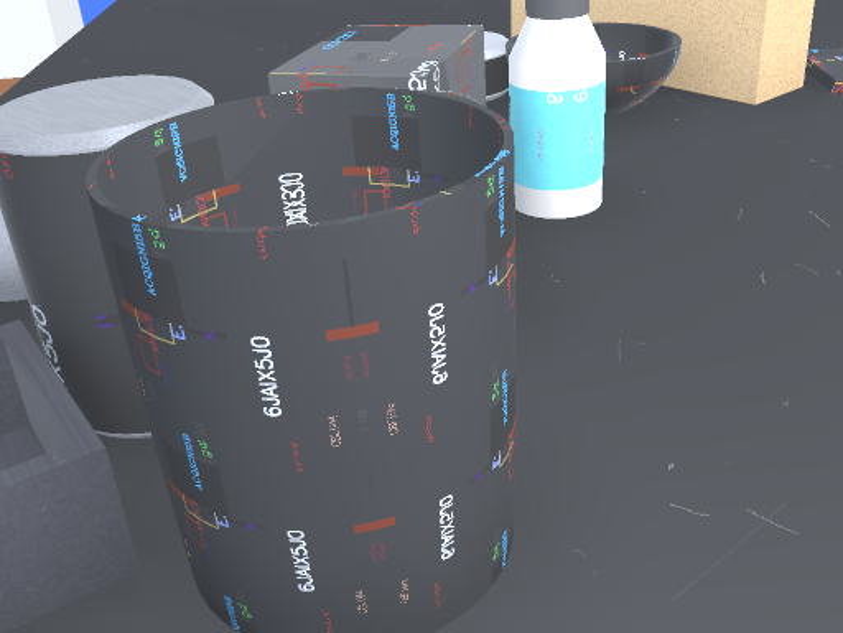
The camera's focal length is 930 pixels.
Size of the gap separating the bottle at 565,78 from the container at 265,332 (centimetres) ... 18.8 centimeters
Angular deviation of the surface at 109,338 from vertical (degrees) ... 0 deg
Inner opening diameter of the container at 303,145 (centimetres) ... 9.5 centimeters
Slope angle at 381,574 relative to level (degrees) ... 88 deg
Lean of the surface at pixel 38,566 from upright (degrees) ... 0 deg
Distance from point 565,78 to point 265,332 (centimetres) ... 28.9 centimeters
